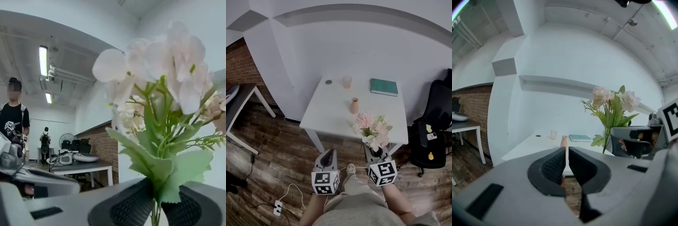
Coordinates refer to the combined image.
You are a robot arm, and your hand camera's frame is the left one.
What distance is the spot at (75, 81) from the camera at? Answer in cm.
The depth is 347.5 cm.
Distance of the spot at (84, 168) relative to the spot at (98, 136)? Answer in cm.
I get 127.2 cm.
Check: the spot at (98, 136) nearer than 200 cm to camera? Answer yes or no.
no
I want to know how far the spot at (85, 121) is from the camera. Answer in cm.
Somewhere near 347.0 cm.
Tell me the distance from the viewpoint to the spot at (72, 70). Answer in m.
Maybe 3.316 m.
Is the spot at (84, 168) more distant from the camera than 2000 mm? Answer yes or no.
no
